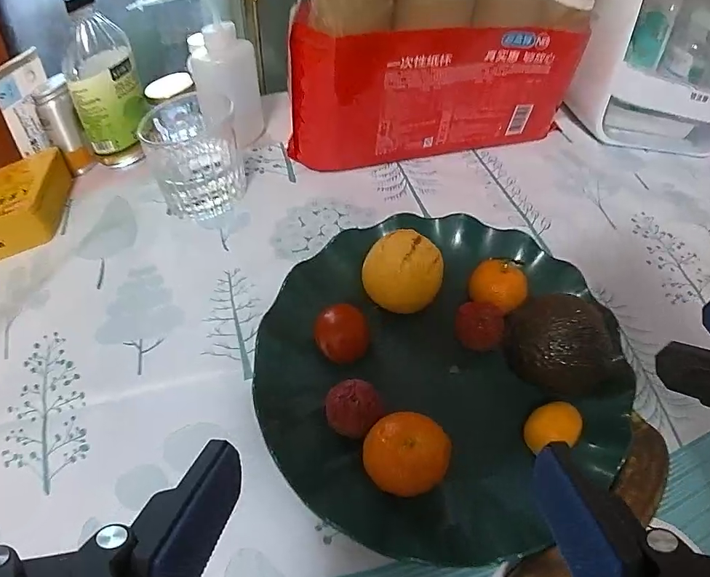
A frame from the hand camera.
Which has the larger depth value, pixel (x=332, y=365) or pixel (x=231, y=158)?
pixel (x=231, y=158)
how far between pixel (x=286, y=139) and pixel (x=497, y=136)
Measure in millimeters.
214
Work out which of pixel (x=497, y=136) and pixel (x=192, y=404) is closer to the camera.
pixel (x=192, y=404)
